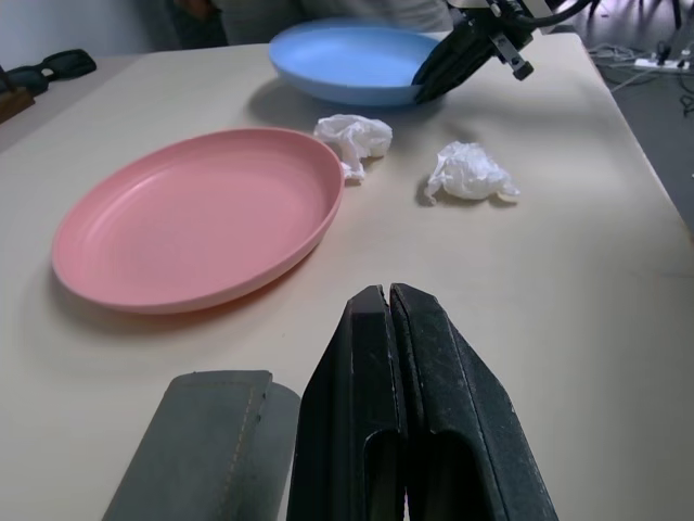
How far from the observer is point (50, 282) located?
0.281 metres

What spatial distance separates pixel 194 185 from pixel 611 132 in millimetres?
334

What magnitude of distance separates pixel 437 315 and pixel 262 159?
307 mm

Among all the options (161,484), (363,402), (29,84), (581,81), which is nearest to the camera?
(363,402)

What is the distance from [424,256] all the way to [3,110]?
1.940 ft

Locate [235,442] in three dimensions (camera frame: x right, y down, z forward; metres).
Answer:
(-0.040, 0.064, 0.153)

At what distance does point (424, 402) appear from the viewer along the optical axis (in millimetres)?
62

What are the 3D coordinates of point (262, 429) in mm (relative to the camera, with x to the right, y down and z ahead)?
(-32, 62, 160)

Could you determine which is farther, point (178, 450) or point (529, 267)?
point (529, 267)

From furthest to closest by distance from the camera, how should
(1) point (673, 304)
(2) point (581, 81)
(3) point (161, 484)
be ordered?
(2) point (581, 81) > (1) point (673, 304) > (3) point (161, 484)

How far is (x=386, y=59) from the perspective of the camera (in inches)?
18.66

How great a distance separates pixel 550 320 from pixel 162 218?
0.866 feet

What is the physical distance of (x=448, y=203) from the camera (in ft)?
0.964

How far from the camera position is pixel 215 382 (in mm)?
172

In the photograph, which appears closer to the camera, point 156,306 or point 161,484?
point 161,484

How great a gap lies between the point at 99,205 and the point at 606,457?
0.341 meters

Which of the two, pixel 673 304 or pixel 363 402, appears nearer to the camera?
pixel 363 402

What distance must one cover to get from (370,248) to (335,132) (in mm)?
120

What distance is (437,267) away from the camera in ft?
0.819

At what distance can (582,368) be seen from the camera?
7.60 inches

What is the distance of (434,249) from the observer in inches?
10.32

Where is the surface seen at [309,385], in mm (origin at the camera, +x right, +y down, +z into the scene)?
(-6, 20, 70)

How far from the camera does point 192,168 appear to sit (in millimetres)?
358
